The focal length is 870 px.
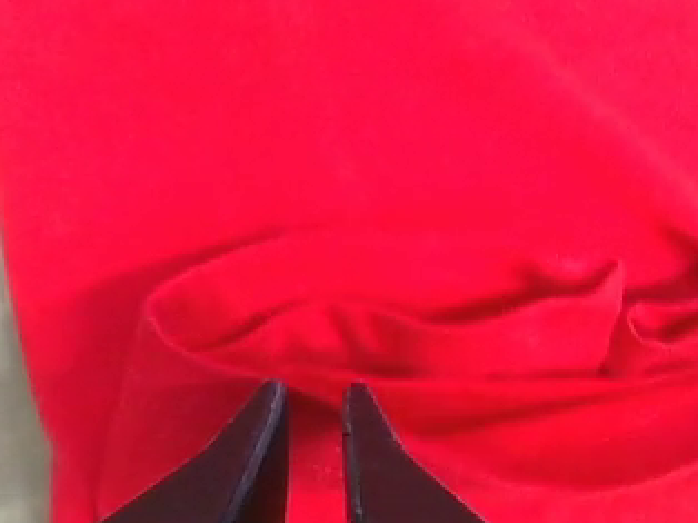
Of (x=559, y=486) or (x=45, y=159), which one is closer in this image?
(x=45, y=159)

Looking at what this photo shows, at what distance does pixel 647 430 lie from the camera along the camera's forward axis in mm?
221

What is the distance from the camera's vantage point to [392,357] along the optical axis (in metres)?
0.194

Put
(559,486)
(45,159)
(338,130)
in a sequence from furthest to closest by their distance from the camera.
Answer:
1. (559,486)
2. (338,130)
3. (45,159)

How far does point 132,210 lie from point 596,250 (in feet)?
0.369

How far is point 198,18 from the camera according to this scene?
0.177 metres

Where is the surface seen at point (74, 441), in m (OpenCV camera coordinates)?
(-0.055, 0.036, 0.173)

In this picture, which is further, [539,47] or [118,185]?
[539,47]

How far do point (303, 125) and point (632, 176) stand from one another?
8.5 centimetres

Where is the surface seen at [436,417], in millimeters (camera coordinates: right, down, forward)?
(20, 36, 199)

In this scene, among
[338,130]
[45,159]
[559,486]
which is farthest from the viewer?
[559,486]

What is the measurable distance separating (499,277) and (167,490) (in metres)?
0.125

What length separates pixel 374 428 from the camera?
0.118m

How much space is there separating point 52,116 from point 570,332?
0.410ft

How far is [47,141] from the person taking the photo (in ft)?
0.555

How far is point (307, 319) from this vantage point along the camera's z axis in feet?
0.607

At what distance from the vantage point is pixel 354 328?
0.190m

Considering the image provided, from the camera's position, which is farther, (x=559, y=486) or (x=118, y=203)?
(x=559, y=486)

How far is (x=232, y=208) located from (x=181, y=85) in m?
0.027

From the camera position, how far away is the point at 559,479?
0.695ft

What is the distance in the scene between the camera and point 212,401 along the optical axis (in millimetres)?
177

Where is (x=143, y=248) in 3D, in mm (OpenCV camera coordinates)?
(-42, -3, 176)

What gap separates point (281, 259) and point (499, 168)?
2.28 inches
